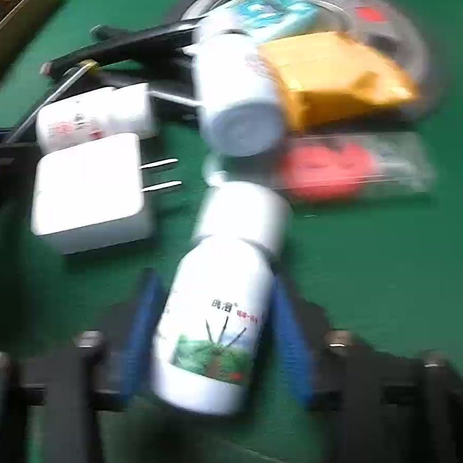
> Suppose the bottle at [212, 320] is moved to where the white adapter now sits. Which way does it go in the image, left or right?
left
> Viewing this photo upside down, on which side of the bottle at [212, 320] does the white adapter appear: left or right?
right
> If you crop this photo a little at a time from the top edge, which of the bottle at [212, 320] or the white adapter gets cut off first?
the white adapter
